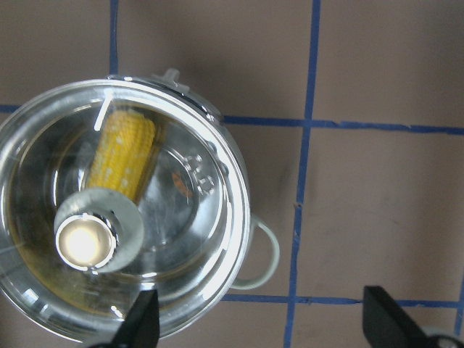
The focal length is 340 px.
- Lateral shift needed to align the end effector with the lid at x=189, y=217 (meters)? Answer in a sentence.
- The left-right offset of the lid at x=189, y=217 with respect to the end effector is 0.064 m left.
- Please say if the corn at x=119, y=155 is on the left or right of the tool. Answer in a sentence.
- Relative to my fingers, the corn at x=119, y=155 is on my left.
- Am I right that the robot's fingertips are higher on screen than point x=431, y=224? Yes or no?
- No.
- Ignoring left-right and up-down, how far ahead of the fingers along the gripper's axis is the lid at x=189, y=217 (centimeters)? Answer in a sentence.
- The lid at x=189, y=217 lies ahead of the gripper tips, along the gripper axis, by 23.0 cm.
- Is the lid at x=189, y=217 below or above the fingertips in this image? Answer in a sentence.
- The lid at x=189, y=217 appears above the fingertips in the image.
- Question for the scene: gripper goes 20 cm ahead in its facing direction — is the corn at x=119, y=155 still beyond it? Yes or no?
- No.
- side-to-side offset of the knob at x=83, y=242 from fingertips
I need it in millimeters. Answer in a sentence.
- Measured sideways from the fingers, the position of the knob at x=83, y=242 is 117 mm left.
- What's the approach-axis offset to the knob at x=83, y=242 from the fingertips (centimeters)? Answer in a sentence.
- Along the tool axis, the knob at x=83, y=242 sits beyond the tool tip by 7.4 cm.
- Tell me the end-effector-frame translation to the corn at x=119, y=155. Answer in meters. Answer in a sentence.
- Using the gripper's own axes, the move from the fingertips to the corn at x=119, y=155 is 0.122 m left, 0.061 m up and 0.170 m forward.
